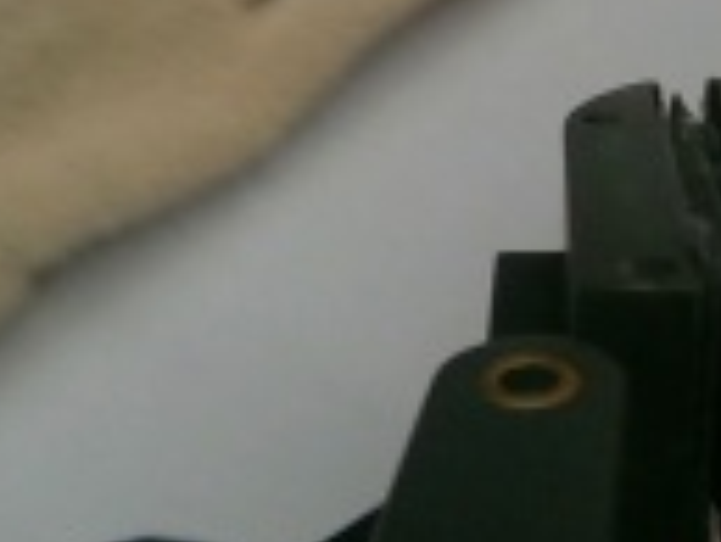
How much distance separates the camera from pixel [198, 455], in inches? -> ~7.1 inches
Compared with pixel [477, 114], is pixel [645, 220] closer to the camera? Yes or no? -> yes
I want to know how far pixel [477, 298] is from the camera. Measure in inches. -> ~7.2 inches
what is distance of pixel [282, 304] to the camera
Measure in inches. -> ~7.4 inches
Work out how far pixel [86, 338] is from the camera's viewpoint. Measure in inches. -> ~7.5 inches
